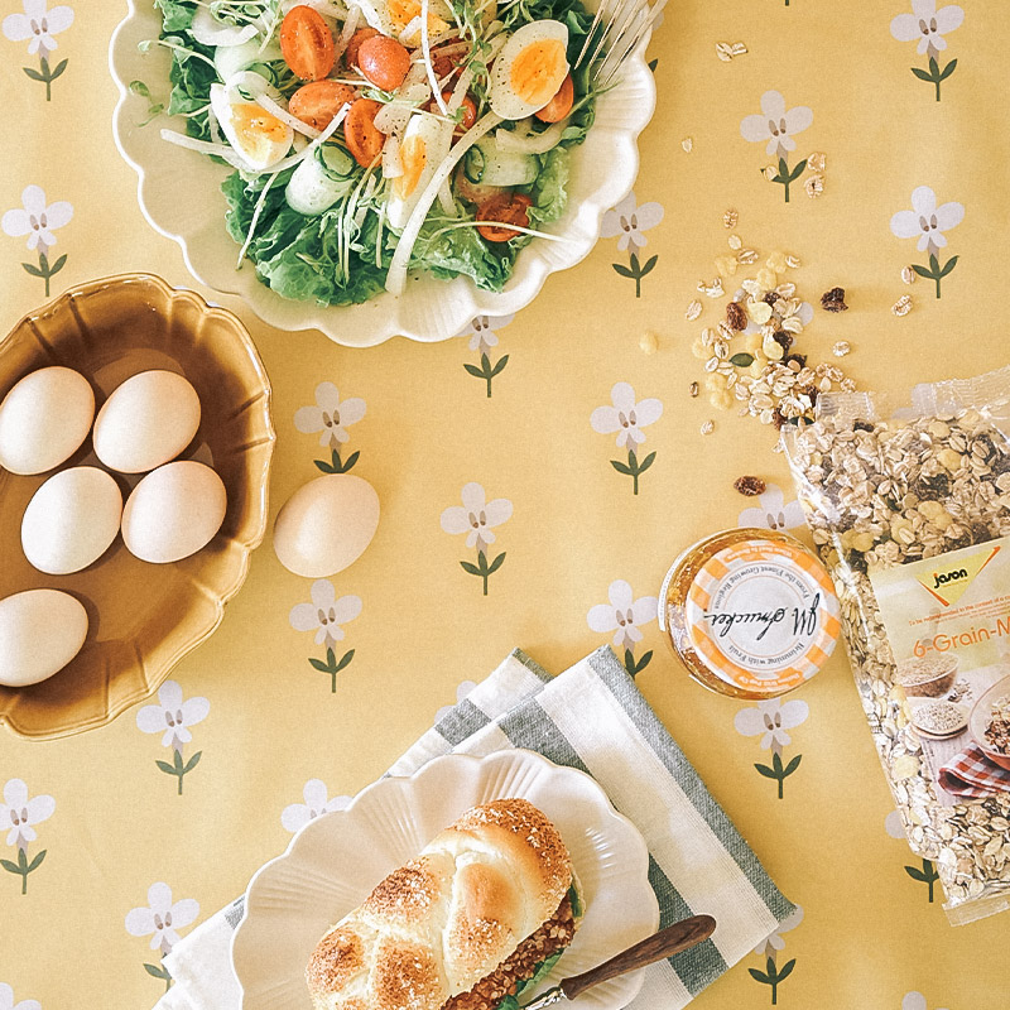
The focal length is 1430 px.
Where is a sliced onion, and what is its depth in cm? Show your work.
Position in the image: (429, 198)
Edge pixels: (386, 289), (485, 112)
Span in the image = sqrt((485 - 386)**2 + (289 - 112)**2) = 203 px
Real span ~ 9.3 cm
Distance from the camera = focal length * real span / span in the image = 1430 * 9.3 / 203 = 65.5 cm
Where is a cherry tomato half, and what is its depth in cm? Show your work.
Position in the image: (320, 102)
Edge pixels: (289, 111), (354, 90)
Span in the image = sqrt((354 - 289)**2 + (111 - 90)**2) = 68 px
Real span ~ 3.1 cm
Distance from the camera = focal length * real span / span in the image = 1430 * 3.1 / 68 = 65.2 cm
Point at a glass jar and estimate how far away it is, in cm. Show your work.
Position in the image: (749, 612)
Edge pixels: (663, 581), (833, 645)
Span in the image = sqrt((833 - 663)**2 + (645 - 581)**2) = 182 px
Real span ~ 8.5 cm
Distance from the camera = focal length * real span / span in the image = 1430 * 8.5 / 182 = 66.8 cm
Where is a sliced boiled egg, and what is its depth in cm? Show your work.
Position in the image: (417, 164)
Edge pixels: (392, 226), (436, 119)
Span in the image = sqrt((436 - 392)**2 + (226 - 119)**2) = 116 px
Real span ~ 5.3 cm
Distance from the camera = focal length * real span / span in the image = 1430 * 5.3 / 116 = 65.3 cm
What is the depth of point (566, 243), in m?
0.673
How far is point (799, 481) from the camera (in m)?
0.695
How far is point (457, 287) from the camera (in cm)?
68.2
